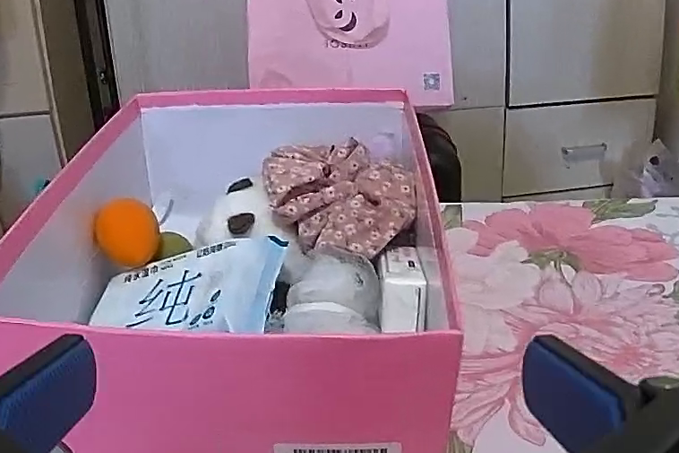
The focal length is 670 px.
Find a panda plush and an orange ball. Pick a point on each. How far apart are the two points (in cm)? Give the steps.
Panda plush: pixel (241, 212), depth ≈ 40.4 cm
Orange ball: pixel (126, 228), depth ≈ 39.5 cm
Gap across the image ≈ 7.0 cm
Depth gap = 40.4 - 39.5 = 0.9 cm
Total distance = √(gap across the image² + depth gap²) = √(7.0² + 0.9²) = 7.1 cm
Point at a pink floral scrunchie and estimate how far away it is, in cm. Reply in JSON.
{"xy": [346, 200], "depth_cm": 39.9}
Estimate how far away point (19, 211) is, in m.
1.36
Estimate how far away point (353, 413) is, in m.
0.24
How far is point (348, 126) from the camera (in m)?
0.48
